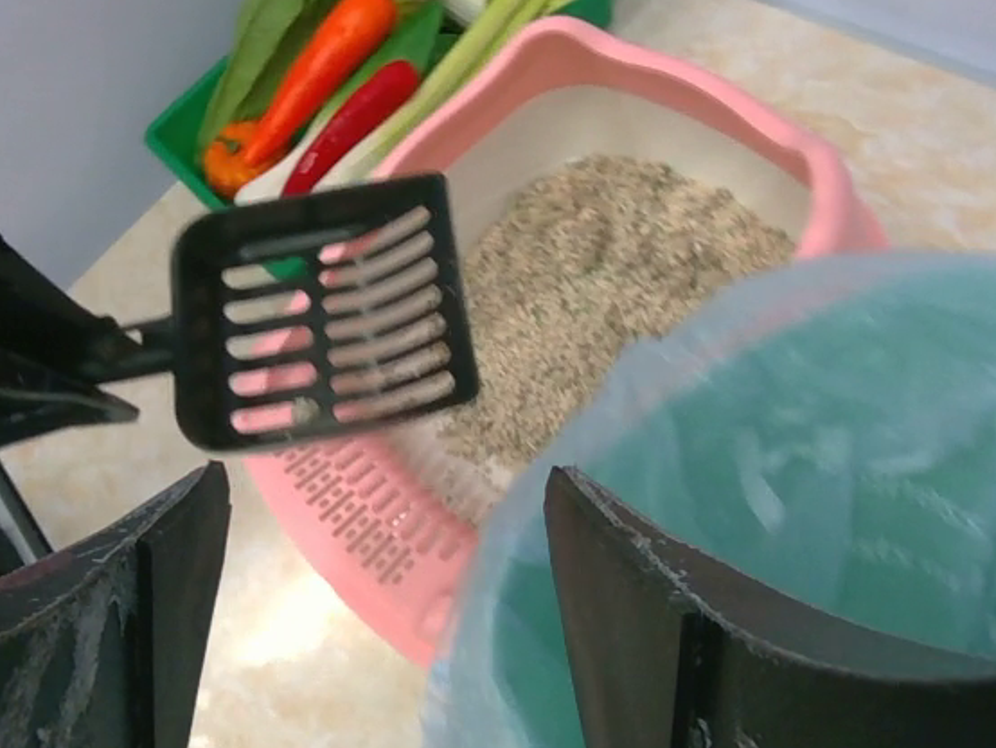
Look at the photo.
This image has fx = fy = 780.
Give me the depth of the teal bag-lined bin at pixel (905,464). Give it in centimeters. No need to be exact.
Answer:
Roughly 26 cm.
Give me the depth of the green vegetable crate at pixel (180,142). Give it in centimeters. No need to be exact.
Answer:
Roughly 70 cm.
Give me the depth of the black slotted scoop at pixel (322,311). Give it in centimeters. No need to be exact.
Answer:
Roughly 31 cm.
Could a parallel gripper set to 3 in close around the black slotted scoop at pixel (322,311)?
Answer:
no
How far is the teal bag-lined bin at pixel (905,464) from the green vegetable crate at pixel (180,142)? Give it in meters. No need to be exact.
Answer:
About 0.63 m, straight-line.
